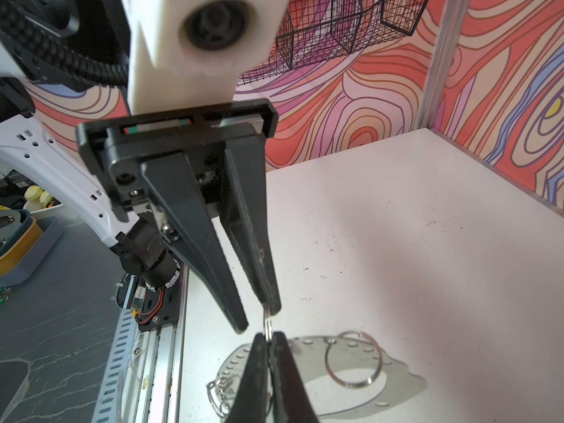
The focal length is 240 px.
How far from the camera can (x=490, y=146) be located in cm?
60.4

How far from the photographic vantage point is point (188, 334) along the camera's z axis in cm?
39.5

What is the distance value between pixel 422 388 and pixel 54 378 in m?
0.560

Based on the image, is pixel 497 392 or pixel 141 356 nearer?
pixel 497 392

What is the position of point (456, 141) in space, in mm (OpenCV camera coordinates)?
(479, -180, 688)

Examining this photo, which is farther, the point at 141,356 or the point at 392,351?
the point at 141,356

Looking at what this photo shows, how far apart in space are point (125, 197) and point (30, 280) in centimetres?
65.2

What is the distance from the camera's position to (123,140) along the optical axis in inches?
3.88

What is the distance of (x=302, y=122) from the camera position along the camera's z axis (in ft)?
2.249

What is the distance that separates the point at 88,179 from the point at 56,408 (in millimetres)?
330

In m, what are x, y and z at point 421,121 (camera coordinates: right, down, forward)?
(0.426, -0.258, 0.758)

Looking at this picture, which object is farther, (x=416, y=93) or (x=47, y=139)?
(x=416, y=93)

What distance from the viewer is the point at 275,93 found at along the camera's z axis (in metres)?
0.621

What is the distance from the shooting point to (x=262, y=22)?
7.2 centimetres

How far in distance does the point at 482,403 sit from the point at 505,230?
0.296 m

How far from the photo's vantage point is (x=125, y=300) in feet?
1.465

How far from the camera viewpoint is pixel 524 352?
13.13 inches

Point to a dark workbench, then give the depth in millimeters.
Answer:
[50, 330], 424 millimeters
